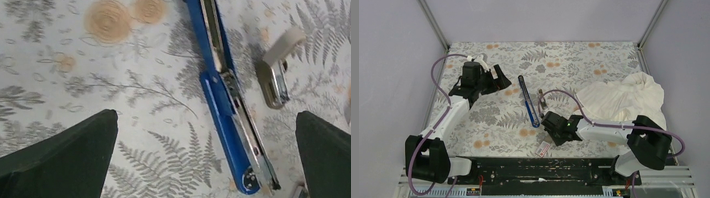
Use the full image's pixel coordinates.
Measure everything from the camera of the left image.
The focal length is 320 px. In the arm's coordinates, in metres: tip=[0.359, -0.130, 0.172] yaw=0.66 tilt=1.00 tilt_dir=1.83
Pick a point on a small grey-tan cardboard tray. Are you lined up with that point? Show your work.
Small grey-tan cardboard tray: at (275, 73)
Going straight down, the gripper lands at: (116, 97)
Error right in the picture ≈ 0.171 m
Error up in the picture ≈ 0.025 m
Picture right, in the arm's axes = (cos(yaw), sin(yaw)) = (cos(0.66), sin(0.66)) = (0.790, 0.613)
Picture up, in the arm's axes = (-sin(yaw), cos(yaw)) = (-0.613, 0.790)
Move = error right * picture right + error up * picture up = 0.171 * (0.790, 0.613) + 0.025 * (-0.613, 0.790) = (0.120, 0.125) m
Goal = tip + move = (0.359, -0.130) + (0.120, 0.125) = (0.479, -0.005) m
Length of the move = sqrt(0.120^2 + 0.125^2) = 0.173 m
Lined up (within 0.02 m)? 0.173 >= 0.02, so no
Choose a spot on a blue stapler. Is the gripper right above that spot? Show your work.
Blue stapler: at (219, 81)
Going straight down, the gripper lands at: (116, 97)
Error right in the picture ≈ 0.093 m
Error up in the picture ≈ 0.016 m
Picture right, in the arm's axes = (cos(yaw), sin(yaw)) = (cos(0.66), sin(0.66)) = (0.790, 0.613)
Picture up, in the arm's axes = (-sin(yaw), cos(yaw)) = (-0.613, 0.790)
Move = error right * picture right + error up * picture up = 0.093 * (0.790, 0.613) + 0.016 * (-0.613, 0.790) = (0.064, 0.070) m
Goal = tip + move = (0.359, -0.130) + (0.064, 0.070) = (0.423, -0.060) m
Length of the move = sqrt(0.064^2 + 0.070^2) = 0.095 m
Lined up (within 0.02 m)? 0.095 >= 0.02, so no
